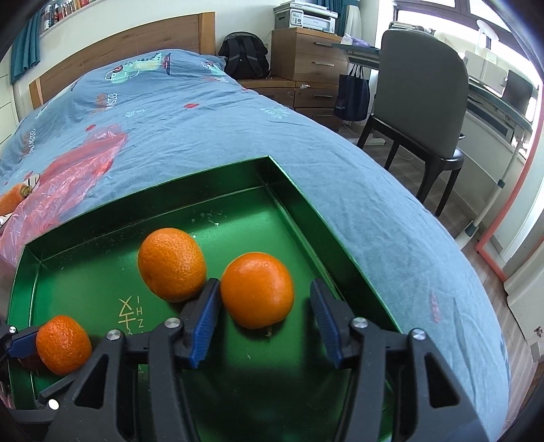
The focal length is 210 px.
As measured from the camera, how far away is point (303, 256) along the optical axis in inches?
5.84

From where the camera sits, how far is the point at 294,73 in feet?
3.675

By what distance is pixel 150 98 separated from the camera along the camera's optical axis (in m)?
0.595

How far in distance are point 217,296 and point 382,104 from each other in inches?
36.88

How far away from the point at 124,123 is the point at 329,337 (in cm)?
58.3

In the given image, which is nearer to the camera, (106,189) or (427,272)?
(427,272)

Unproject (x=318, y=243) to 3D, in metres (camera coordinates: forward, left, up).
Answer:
(0.141, -0.036, -0.010)

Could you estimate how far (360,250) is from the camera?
146mm

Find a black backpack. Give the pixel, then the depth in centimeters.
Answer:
(243, 59), 106.9 centimeters

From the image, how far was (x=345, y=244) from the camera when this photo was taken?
152 mm

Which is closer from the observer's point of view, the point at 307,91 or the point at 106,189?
the point at 106,189

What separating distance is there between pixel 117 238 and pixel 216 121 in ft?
0.906

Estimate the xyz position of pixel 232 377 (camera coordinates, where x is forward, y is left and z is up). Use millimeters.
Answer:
(95, 19, -84)

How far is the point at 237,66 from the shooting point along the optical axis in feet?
3.562

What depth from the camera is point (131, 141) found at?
297mm

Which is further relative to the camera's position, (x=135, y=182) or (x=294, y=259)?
(x=135, y=182)

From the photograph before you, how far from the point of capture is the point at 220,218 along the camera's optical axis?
0.174 m

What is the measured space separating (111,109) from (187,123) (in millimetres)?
571
